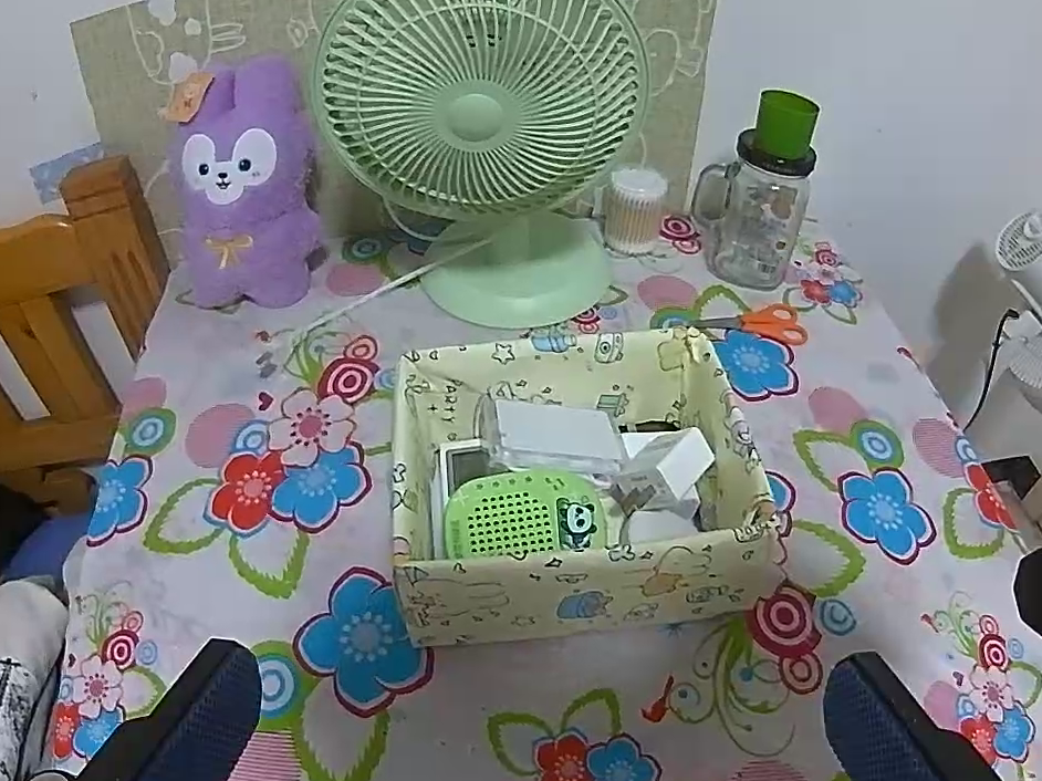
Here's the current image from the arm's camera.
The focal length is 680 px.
1. If a point cloud filter discards everything beyond a cutoff distance, which of the green perforated gadget or the swab jar could survive while the other is cut?
The green perforated gadget.
2. If the image were flipped left-to-right, on which side of the purple plush would the swab jar be, right or left?
Left.
3. If the white adapter were mistakenly moved to exactly where the purple plush is, would it shift to the left or right?
Left.
4. If a scanner read this picture from top to bottom, which of the green desk fan or the green perforated gadget would get scanned last?
The green perforated gadget.
5. Would `dist(the green desk fan) < dist(the swab jar)` evaluate to true, with dist measured from the camera?
Yes.
